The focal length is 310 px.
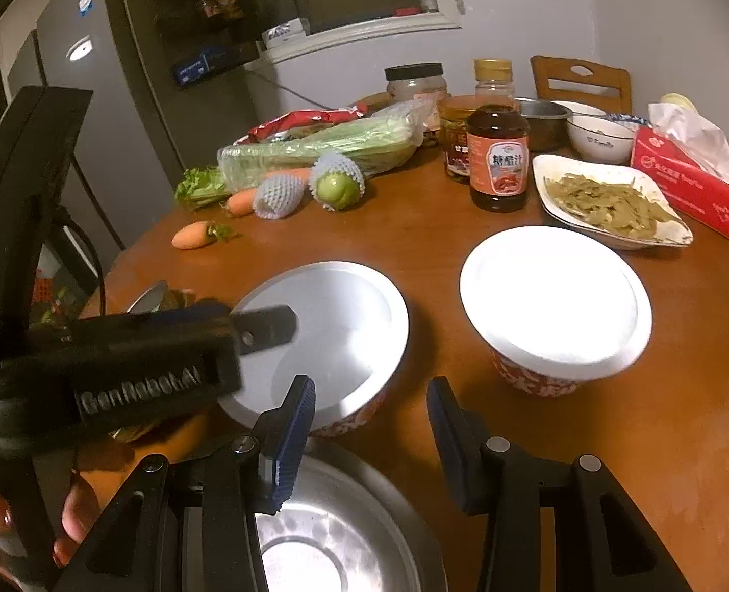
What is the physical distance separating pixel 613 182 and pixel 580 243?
208 mm

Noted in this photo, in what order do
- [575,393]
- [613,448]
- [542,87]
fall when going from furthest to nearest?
[542,87] → [575,393] → [613,448]

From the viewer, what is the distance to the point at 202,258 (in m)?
0.352

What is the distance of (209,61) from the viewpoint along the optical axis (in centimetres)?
67.8

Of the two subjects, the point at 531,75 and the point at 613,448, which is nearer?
the point at 613,448

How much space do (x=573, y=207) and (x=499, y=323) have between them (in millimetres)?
196

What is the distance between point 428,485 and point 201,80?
1.192 m

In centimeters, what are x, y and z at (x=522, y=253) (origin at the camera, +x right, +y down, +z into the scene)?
(9.5, -2.6, 17.2)

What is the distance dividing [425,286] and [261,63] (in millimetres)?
1383

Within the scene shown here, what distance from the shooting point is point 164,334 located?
0.068m

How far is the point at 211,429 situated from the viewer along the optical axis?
184 mm

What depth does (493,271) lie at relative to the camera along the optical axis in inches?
6.48

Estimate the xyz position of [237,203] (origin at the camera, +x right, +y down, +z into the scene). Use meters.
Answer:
(-0.171, -0.125, 0.390)

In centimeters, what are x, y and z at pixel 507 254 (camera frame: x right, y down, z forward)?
(8.4, -2.5, 17.1)

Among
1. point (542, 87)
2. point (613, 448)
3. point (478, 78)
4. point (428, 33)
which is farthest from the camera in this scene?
point (428, 33)

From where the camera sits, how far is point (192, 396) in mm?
70

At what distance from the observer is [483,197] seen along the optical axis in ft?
0.933

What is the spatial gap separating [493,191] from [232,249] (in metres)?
0.293

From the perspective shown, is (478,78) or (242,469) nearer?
(242,469)

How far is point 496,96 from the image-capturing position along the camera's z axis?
22.1 centimetres

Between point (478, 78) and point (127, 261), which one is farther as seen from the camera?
point (127, 261)

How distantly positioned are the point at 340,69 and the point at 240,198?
3.461ft

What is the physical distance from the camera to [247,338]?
123mm
